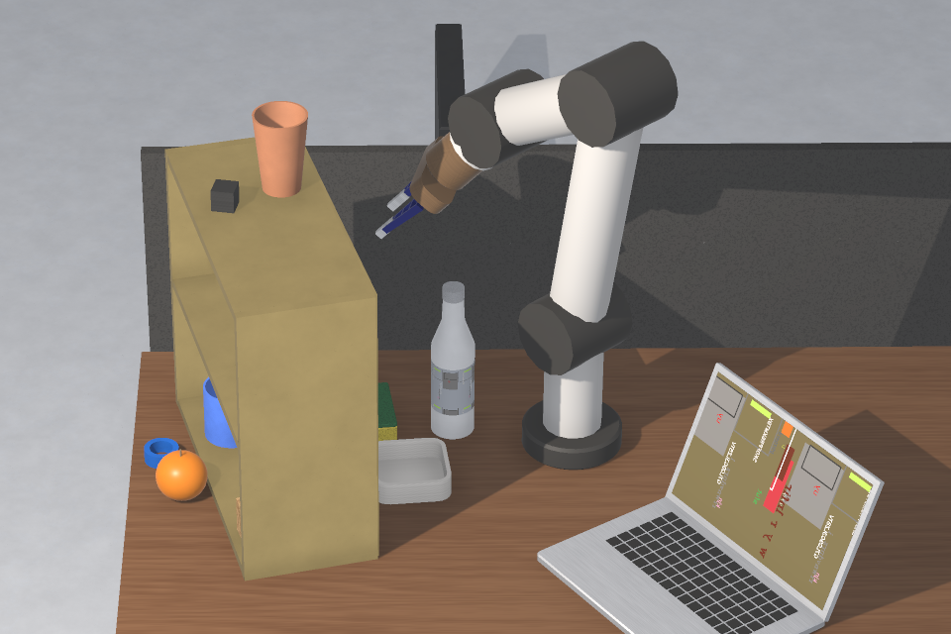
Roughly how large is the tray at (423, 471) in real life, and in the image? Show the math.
Physical size ≈ 9.8 cm
Endpoints: (378, 471), (450, 471)
Size in the image = 450 - 378 = 72 px
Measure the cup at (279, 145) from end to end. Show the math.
Physical size ≈ 12.5 cm
Endpoints: (279, 101), (279, 196)
Size in the image = 196 - 101 = 95 px
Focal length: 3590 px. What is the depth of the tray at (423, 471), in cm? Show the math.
Distance = focal length × physical size / size in the image = 3590 × 9.8 / 72 = 488.6 cm
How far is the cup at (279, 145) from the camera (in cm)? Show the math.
Distance = focal length × physical size / size in the image = 3590 × 12.5 / 95 = 472.4 cm
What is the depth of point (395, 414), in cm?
501.4
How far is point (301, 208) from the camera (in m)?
4.69
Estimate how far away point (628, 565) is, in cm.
470.9
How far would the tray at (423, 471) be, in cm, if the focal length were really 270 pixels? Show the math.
Distance = focal length × physical size / size in the image = 270 × 9.8 / 72 = 36.8 cm
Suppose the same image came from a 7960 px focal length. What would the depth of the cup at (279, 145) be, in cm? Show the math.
Distance = focal length × physical size / size in the image = 7960 × 12.5 / 95 = 1047.4 cm
